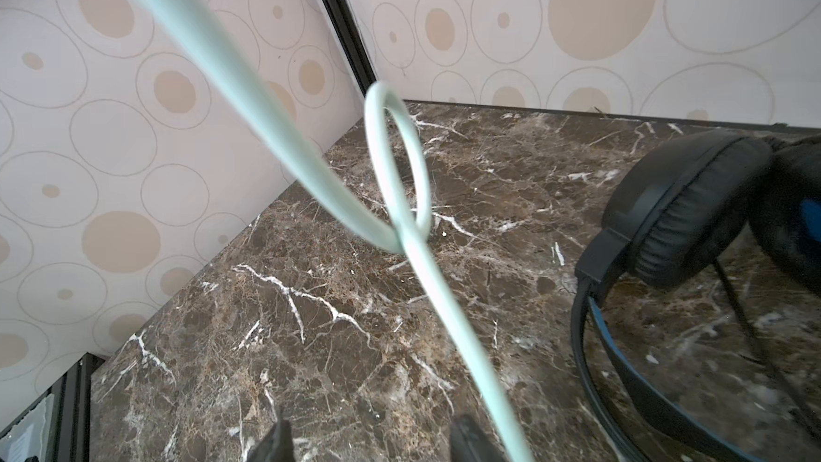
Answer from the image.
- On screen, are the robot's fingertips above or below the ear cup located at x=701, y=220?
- Below.
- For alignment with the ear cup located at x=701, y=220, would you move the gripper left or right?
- Right.
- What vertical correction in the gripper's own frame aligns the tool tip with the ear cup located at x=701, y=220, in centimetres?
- 2.4 cm up.
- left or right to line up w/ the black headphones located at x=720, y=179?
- Right.
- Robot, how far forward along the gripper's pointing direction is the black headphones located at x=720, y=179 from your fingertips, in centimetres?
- Approximately 11.1 cm.
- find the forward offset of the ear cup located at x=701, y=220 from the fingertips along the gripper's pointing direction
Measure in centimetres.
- Approximately 10.3 cm.
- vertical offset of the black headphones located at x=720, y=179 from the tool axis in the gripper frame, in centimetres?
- 4.4 cm up.
